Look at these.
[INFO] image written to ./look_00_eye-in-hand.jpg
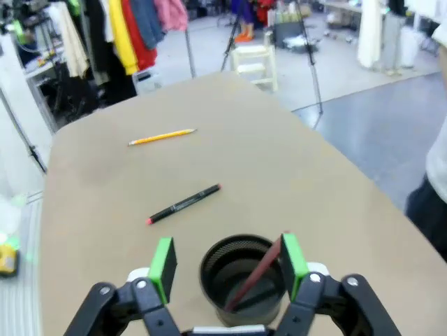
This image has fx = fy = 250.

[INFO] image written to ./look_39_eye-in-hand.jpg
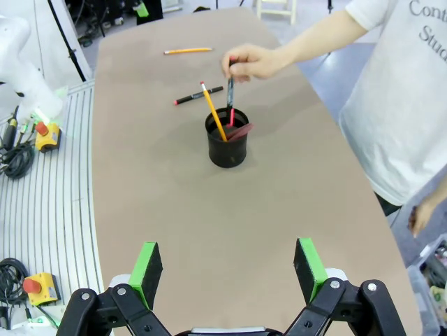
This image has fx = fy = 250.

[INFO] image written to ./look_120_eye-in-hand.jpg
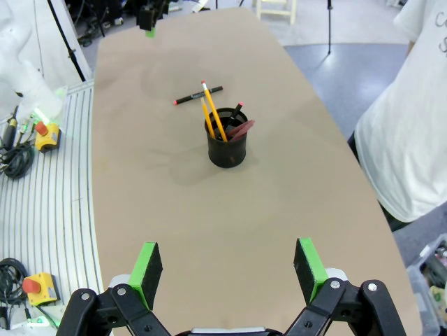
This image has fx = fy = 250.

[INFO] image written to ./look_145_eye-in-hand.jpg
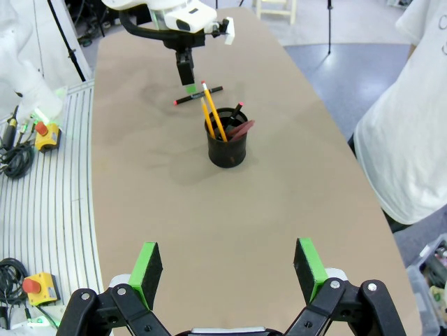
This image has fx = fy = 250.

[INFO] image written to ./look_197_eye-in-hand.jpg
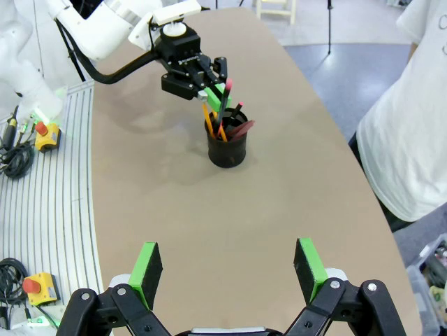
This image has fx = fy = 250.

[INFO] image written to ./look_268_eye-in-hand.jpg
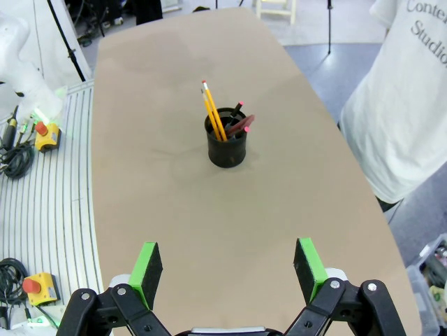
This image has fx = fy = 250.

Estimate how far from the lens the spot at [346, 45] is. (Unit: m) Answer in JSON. {"value_m": 2.26}
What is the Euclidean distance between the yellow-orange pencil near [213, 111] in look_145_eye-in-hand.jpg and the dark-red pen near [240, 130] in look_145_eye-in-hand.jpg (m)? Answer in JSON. {"value_m": 0.06}
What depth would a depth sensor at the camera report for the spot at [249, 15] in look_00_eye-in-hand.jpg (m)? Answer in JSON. {"value_m": 3.70}
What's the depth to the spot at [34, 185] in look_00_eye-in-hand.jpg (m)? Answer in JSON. {"value_m": 1.41}
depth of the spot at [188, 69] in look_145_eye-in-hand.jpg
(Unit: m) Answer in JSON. {"value_m": 0.49}
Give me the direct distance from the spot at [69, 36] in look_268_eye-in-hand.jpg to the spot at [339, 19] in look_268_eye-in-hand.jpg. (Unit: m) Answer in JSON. {"value_m": 2.93}
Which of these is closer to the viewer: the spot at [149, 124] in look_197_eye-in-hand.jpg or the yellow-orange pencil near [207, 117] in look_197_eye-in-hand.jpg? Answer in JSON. {"value": "yellow-orange pencil near [207, 117] in look_197_eye-in-hand.jpg"}
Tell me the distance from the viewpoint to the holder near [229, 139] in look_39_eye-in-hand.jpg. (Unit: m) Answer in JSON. {"value_m": 0.49}
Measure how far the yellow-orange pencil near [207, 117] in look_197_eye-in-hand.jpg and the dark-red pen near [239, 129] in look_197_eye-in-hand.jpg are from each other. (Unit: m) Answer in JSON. {"value_m": 0.06}
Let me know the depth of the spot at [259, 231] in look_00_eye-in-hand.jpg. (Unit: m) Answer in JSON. {"value_m": 0.36}
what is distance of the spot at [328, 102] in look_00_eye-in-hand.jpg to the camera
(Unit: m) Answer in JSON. {"value_m": 2.34}
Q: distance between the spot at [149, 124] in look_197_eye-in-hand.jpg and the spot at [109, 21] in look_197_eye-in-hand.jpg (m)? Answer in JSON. {"value_m": 0.27}
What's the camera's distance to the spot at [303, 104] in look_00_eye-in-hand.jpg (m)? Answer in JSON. {"value_m": 2.34}
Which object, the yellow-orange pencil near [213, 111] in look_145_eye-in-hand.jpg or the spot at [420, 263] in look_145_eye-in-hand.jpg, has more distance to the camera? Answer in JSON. {"value": "spot at [420, 263] in look_145_eye-in-hand.jpg"}
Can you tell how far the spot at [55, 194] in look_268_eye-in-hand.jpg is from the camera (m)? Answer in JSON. {"value_m": 0.66}
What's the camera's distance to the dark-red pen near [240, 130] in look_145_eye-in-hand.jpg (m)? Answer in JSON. {"value_m": 0.46}
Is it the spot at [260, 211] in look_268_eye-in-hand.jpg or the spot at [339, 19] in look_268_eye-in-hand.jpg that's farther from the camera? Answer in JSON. {"value": "spot at [339, 19] in look_268_eye-in-hand.jpg"}
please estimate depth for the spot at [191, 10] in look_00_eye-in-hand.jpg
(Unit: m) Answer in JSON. {"value_m": 5.86}
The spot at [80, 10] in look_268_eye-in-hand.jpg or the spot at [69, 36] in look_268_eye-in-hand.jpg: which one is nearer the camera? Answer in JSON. {"value": "spot at [69, 36] in look_268_eye-in-hand.jpg"}
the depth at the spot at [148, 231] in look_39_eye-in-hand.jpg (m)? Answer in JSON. {"value_m": 0.48}
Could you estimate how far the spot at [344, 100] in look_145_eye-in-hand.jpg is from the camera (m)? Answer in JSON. {"value_m": 1.89}
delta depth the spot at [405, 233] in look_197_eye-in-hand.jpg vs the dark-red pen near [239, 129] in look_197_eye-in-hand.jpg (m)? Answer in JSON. {"value_m": 0.88}
